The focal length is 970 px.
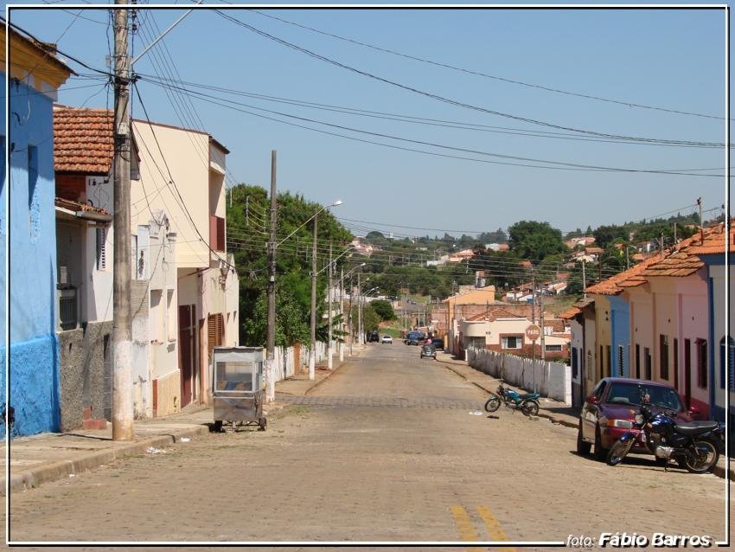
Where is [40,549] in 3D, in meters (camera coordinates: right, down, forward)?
(-2.63, 2.20, 7.78)

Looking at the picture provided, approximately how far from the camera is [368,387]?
4931cm

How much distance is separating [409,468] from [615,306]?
2462cm

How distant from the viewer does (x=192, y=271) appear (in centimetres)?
3491

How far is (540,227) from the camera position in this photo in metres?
18.3

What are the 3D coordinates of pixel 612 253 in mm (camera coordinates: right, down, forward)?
(10404, -936, 41031)

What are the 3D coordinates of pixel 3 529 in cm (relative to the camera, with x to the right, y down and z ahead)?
(-340, 237, 905)

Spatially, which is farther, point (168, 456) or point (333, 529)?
point (168, 456)

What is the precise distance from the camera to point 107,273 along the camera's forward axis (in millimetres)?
24203

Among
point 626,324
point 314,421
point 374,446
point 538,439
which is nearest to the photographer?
point 374,446

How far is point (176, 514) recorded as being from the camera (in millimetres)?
9438

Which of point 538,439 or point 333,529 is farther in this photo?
point 538,439

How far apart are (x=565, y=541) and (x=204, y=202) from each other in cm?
2948

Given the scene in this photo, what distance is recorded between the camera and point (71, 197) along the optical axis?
23062 mm

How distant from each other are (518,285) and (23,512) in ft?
191

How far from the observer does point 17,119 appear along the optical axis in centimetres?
1667

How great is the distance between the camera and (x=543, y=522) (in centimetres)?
916

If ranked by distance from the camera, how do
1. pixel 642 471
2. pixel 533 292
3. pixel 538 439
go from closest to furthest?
pixel 642 471, pixel 538 439, pixel 533 292

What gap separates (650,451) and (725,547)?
8.49m

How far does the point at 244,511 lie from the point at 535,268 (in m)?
38.1

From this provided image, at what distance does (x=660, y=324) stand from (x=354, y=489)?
2088 cm

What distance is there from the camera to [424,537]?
822 cm

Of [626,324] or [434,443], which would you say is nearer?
[434,443]
